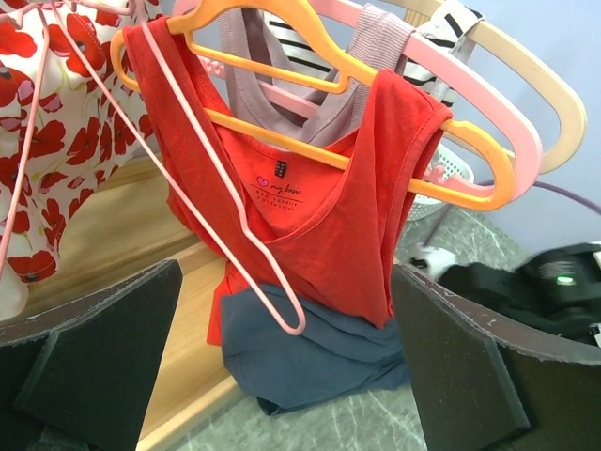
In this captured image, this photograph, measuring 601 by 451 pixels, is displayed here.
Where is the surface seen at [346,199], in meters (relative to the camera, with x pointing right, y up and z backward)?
(0.040, 0.024, -0.315)

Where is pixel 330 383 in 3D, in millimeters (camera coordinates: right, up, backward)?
(41, -206, -485)

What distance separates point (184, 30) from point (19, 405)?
323 mm

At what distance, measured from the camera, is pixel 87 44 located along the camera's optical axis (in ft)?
1.246

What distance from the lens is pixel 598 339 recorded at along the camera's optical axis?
0.354m

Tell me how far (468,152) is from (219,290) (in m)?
0.681

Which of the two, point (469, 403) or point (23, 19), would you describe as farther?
point (23, 19)

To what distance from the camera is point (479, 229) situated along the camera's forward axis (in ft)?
2.765

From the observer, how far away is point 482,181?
2.820 feet

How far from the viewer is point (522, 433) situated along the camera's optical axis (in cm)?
6.5

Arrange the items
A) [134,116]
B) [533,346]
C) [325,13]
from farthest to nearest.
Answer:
[134,116] > [325,13] > [533,346]

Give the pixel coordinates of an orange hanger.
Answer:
(254, 127)

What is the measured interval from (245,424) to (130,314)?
0.468 m

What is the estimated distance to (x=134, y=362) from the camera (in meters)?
0.109

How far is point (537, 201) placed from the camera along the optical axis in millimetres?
789

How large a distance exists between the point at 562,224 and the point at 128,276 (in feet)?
2.806

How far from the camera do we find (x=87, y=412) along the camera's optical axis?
86 mm

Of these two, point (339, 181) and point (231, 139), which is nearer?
point (339, 181)
